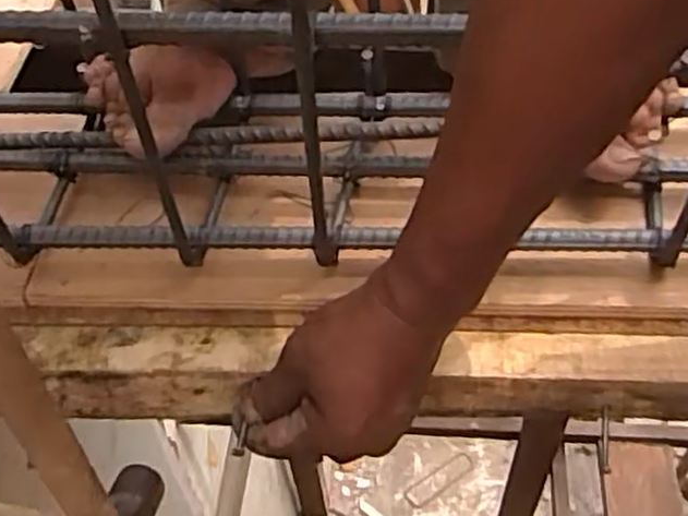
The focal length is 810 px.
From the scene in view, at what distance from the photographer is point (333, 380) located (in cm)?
40.4

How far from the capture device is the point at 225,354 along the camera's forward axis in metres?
0.493

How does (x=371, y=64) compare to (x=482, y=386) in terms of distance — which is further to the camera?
(x=371, y=64)

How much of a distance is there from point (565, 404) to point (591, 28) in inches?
10.49

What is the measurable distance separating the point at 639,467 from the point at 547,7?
1.467 m

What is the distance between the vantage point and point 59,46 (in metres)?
0.728

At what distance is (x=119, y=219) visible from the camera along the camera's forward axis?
0.565m

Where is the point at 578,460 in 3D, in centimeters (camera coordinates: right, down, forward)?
(45.1, 39.0, 153.5)

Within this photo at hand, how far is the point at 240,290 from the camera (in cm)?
50.6

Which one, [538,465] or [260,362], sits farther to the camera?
[538,465]

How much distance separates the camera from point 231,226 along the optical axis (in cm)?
56.5

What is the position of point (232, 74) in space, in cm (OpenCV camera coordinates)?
(-7.8, -12.8, 57.2)

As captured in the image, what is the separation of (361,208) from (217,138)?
10.7 centimetres

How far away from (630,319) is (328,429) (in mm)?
207

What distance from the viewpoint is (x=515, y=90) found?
300 mm

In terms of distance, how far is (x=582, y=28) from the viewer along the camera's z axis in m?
0.271

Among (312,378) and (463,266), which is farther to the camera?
(312,378)

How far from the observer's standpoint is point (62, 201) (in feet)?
1.848

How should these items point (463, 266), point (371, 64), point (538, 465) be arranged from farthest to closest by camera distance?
point (538, 465) → point (371, 64) → point (463, 266)

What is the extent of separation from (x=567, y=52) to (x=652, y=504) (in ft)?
4.773

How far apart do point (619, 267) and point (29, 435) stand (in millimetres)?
358

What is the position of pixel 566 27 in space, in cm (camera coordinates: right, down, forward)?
(7.5, -7.7, 27.5)

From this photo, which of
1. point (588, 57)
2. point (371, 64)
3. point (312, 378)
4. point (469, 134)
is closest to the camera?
point (588, 57)
